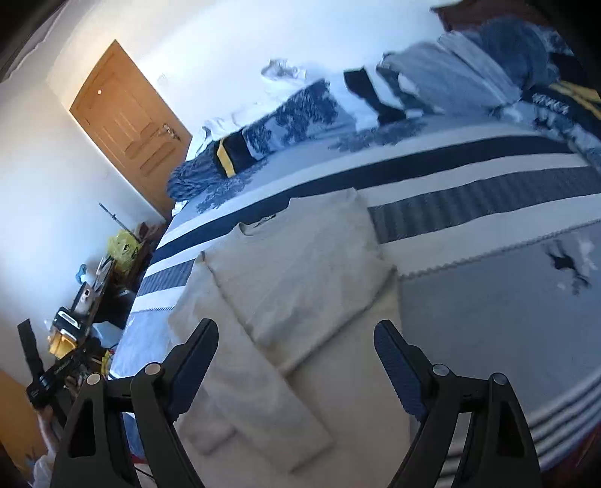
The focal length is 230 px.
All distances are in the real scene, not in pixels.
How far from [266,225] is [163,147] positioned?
1.906 meters

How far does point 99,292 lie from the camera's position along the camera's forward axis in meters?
1.102

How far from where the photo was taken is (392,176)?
17.41 inches

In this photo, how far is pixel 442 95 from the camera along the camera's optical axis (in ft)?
1.400

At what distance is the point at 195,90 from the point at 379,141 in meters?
1.627

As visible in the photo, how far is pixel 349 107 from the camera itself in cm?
65.0

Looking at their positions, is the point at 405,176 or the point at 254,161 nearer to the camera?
the point at 405,176

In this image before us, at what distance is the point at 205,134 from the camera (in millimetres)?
1110

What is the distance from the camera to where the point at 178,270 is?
0.648 m

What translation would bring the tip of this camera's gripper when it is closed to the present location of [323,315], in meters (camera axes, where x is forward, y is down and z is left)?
(0.181, 0.042, -0.036)

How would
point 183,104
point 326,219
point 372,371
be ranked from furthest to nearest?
point 183,104, point 326,219, point 372,371

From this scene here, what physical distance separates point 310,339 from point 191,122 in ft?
6.525

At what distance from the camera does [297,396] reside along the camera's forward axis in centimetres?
25.6

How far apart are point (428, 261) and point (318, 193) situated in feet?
1.022

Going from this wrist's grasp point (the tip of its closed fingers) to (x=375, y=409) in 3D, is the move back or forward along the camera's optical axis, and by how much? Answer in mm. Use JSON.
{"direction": "forward", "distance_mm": 79}

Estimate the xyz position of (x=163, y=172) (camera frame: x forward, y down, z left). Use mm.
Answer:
(1899, -866, 1323)

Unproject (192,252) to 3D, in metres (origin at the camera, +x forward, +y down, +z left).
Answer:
(0.667, -0.022, 0.323)

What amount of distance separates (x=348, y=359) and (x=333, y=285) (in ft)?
0.372

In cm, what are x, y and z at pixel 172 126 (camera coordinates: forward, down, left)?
(154.7, -115.7, 108.3)

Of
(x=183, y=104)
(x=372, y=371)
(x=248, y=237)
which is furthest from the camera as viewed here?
(x=183, y=104)

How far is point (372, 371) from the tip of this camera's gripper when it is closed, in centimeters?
16.6

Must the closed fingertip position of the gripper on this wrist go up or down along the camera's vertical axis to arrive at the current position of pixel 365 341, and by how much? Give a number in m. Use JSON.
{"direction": "down", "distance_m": 0.064}

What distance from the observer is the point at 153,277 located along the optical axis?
0.734 metres

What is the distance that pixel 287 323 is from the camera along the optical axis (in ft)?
1.095

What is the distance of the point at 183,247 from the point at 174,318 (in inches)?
13.05

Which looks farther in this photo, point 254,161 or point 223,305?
point 254,161

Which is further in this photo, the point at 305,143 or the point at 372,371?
the point at 305,143
